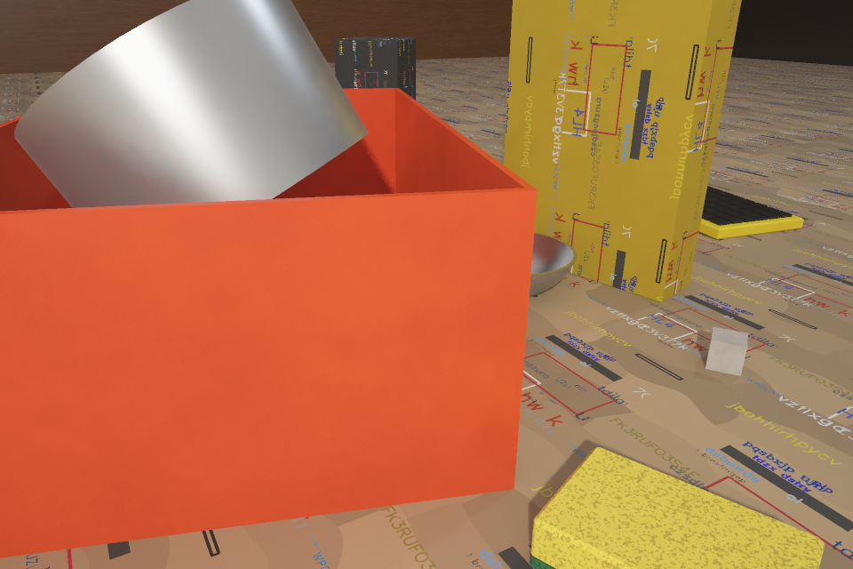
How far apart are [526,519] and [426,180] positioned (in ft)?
0.913

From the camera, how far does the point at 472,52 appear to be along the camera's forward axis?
3.391m

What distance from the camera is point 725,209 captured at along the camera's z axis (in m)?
0.802

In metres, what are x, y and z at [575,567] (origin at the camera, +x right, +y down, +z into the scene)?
(0.067, 0.127, 0.290)

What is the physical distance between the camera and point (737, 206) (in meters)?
0.813

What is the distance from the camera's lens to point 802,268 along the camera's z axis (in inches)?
26.21

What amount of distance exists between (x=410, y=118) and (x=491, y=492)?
343 millimetres

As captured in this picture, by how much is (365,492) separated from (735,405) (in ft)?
0.854

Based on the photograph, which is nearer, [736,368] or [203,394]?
[203,394]

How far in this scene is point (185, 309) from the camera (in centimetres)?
28.0

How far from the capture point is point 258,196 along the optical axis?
315mm

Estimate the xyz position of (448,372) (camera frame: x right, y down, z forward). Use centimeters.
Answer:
(1.1, 4.3, 31.9)

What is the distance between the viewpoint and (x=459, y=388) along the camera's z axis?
324 millimetres

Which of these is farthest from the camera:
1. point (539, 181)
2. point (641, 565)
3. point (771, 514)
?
point (539, 181)

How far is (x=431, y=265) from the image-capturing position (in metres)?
0.295

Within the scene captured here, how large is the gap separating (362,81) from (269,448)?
0.486 meters
